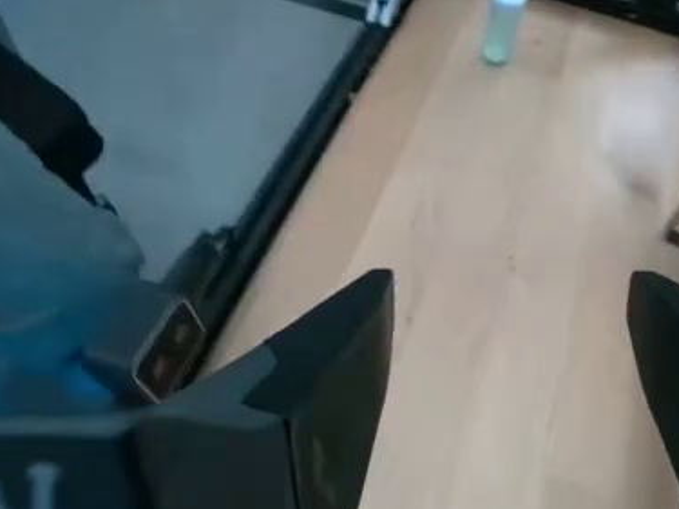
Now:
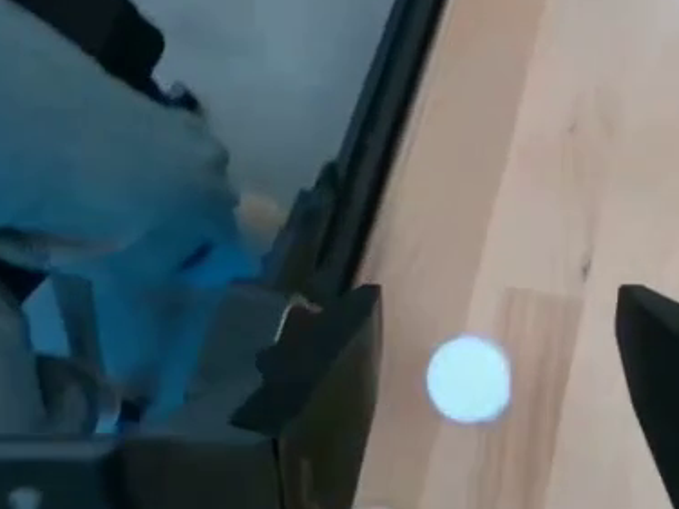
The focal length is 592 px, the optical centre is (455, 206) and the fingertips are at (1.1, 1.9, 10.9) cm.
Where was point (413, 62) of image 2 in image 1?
[308, 161]
